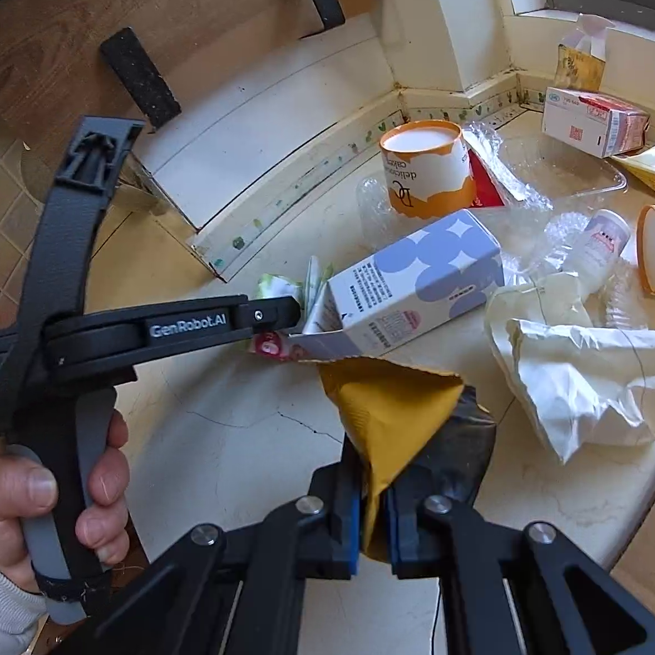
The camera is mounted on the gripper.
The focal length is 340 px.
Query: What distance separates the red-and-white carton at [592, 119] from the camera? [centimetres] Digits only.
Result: 14.7
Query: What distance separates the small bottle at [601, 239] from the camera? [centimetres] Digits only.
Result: 13.8
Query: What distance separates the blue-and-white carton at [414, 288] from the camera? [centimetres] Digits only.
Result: 15.1
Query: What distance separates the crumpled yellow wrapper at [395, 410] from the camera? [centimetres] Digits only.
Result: 9.6
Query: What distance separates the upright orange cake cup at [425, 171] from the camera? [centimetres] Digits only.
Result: 16.4
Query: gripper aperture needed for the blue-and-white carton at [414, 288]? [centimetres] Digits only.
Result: 4.7
